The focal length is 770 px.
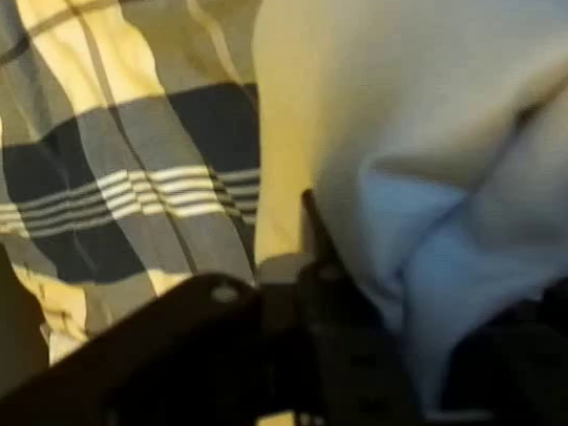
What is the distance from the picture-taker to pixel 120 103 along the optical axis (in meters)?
0.594

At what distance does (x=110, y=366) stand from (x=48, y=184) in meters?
0.665

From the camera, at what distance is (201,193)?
1.904ft

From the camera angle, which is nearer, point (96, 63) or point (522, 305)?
point (522, 305)

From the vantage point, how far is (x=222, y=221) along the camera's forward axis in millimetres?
578

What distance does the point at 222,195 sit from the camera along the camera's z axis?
1.846 ft

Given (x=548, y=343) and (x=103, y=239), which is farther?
(x=103, y=239)

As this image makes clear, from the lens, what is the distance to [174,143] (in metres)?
0.572

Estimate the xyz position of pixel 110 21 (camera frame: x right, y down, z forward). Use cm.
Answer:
(-12.6, -14.0, 54.4)

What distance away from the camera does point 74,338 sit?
885mm

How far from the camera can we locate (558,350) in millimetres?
105

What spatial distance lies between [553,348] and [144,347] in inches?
2.12

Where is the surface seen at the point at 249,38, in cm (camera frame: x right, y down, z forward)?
(-2.1, -10.6, 46.1)

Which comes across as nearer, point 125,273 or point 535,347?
point 535,347

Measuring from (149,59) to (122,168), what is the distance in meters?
0.128

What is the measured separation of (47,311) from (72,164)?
26.7cm

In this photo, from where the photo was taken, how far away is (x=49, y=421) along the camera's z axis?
92mm
